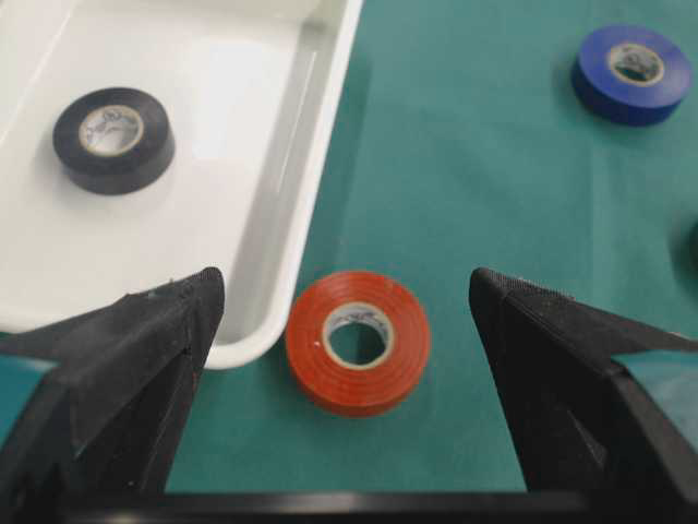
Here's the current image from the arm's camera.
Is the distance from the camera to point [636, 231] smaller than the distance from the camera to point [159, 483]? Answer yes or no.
no
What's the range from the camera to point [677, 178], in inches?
17.0 inches
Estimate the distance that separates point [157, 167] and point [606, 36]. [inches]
12.2 inches
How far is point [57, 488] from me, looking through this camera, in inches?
3.5 inches
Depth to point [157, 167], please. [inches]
16.1 inches
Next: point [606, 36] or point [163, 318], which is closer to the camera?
point [163, 318]
